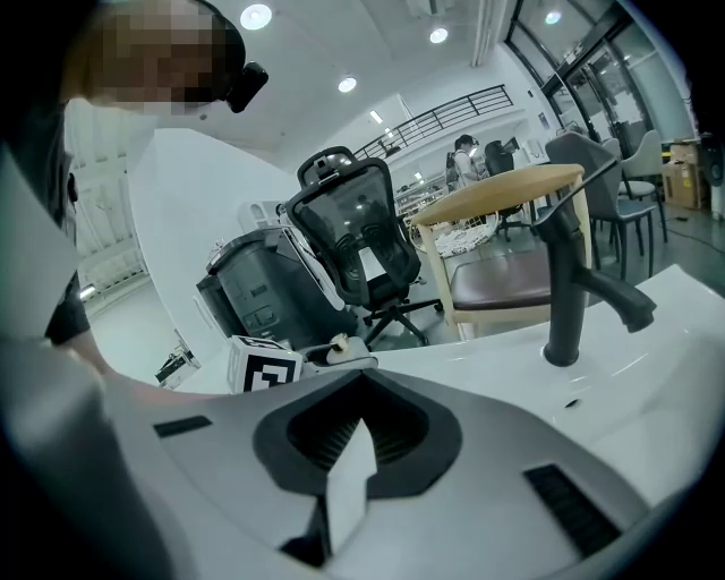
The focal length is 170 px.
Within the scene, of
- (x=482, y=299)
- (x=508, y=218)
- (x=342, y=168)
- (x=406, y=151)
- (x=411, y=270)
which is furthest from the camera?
(x=406, y=151)

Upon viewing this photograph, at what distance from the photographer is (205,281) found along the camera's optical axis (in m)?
1.138

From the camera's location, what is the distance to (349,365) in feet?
0.745

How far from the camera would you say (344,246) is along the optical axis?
2.852 ft

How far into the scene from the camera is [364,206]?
780 mm

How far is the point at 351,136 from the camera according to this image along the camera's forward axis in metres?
4.604

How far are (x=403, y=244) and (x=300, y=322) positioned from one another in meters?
0.771

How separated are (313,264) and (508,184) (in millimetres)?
1232

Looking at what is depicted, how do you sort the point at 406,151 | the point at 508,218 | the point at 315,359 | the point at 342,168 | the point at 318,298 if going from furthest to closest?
the point at 406,151 > the point at 508,218 > the point at 318,298 > the point at 342,168 > the point at 315,359

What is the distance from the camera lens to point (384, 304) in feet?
3.040

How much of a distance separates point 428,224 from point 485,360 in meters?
0.302

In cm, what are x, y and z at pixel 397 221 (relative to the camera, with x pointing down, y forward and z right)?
(-33.4, 83.4, 18.2)

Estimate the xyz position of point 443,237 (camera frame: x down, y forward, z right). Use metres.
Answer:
(-0.330, 1.056, 0.547)

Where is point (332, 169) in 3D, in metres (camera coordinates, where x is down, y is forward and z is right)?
(-0.496, 0.636, -0.122)

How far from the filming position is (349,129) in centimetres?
446.1

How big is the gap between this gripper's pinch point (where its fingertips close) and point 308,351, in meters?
0.192

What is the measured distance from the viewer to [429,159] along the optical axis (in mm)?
4206

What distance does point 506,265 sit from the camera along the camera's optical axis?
1.582 feet

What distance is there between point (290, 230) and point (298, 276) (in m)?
0.376

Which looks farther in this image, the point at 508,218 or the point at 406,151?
the point at 406,151

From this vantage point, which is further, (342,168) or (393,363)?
(342,168)

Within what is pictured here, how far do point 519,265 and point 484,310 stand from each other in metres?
0.242

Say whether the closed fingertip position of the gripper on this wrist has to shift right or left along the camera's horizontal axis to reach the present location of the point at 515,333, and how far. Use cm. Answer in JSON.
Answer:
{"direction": "right", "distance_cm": 24.4}

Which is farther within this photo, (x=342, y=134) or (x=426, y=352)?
(x=342, y=134)

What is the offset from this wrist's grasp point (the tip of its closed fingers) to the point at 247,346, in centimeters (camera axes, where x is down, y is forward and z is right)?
(0.7, 4.3, -10.8)

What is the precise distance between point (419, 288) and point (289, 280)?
1.032m

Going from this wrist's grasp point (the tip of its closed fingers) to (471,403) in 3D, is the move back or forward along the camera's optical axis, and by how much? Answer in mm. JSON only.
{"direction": "back", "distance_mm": 51}
